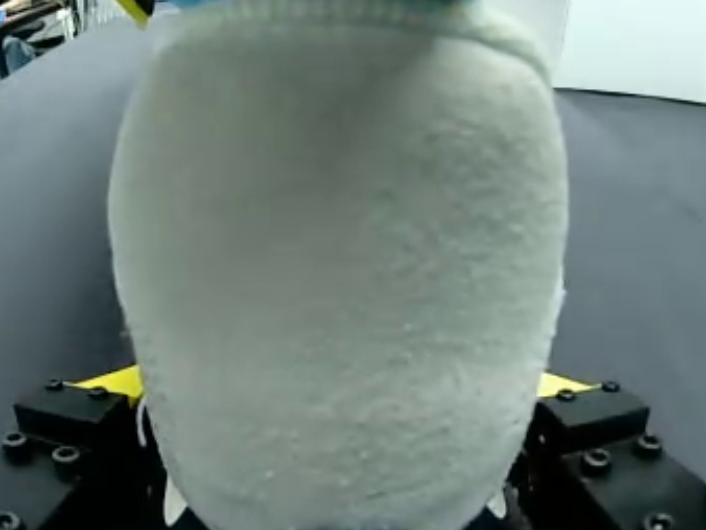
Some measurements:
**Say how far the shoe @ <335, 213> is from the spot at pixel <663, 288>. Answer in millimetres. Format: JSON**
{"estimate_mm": 196}

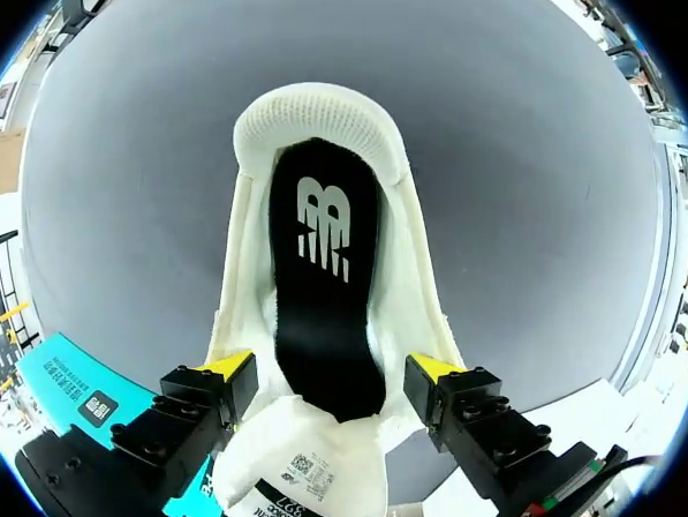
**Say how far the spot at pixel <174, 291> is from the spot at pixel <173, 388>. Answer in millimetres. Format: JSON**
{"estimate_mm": 157}

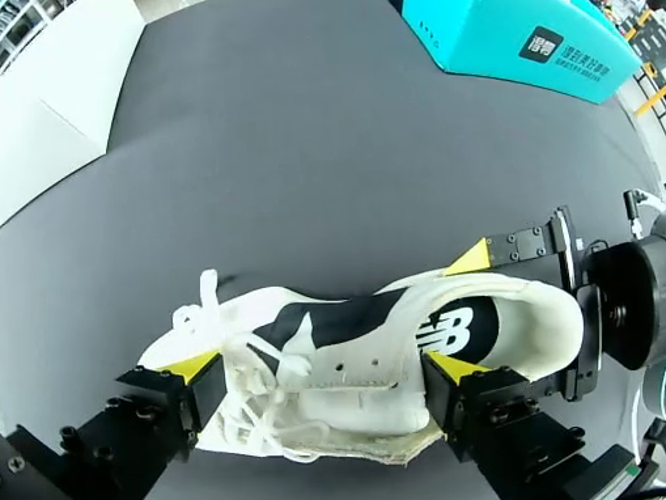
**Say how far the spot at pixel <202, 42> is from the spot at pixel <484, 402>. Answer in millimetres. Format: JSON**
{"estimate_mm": 432}

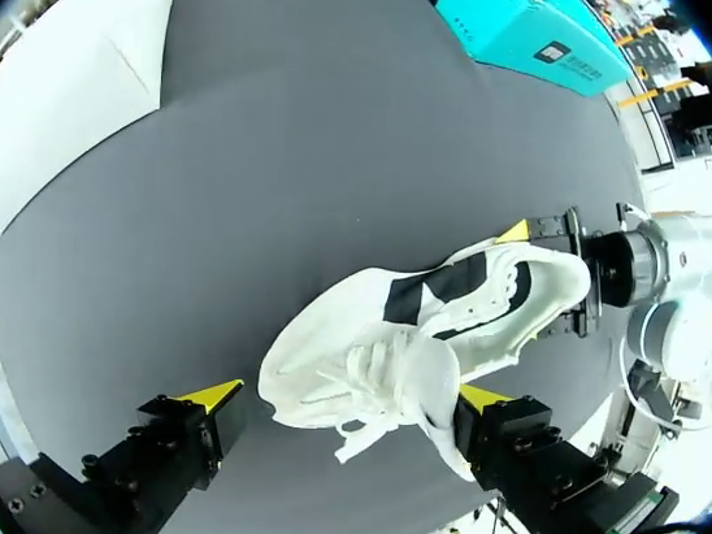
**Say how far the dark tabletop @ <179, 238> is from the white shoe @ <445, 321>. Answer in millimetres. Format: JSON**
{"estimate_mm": 231}

